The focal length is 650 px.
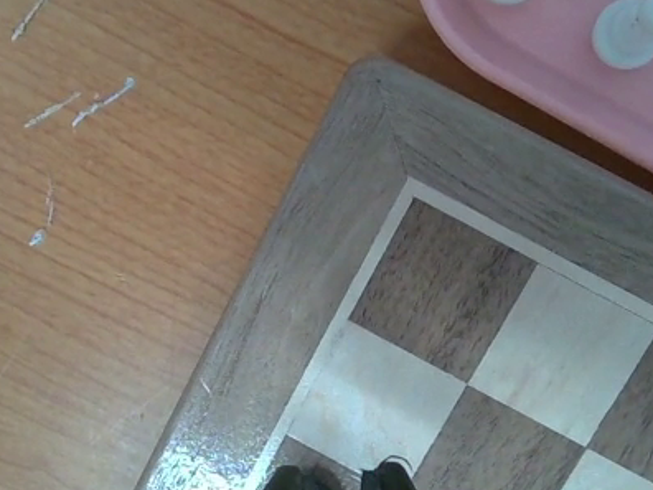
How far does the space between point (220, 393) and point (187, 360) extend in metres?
0.029

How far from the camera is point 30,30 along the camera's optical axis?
0.171 metres

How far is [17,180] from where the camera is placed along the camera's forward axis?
0.175 metres

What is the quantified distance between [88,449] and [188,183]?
80 mm

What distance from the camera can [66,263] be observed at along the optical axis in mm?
175

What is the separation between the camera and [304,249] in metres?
0.143

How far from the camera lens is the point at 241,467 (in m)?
0.149

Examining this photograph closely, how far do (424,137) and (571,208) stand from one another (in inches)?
1.34

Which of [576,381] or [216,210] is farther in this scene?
[216,210]

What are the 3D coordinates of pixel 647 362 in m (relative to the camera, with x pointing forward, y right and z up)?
(0.136, 0.069, -0.025)

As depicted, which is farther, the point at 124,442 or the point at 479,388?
the point at 124,442

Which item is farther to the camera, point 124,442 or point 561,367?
point 124,442

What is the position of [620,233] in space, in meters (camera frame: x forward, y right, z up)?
(0.134, 0.062, 0.002)

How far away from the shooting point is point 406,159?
13.8cm

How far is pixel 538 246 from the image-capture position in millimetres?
136

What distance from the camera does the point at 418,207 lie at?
0.455ft

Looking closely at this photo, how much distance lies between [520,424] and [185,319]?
89 mm

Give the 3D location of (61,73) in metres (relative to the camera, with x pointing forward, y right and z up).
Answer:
(0.171, -0.069, 0.045)

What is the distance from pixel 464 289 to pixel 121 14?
0.111 metres

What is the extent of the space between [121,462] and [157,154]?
8.6cm

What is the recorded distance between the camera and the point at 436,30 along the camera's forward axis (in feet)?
0.523
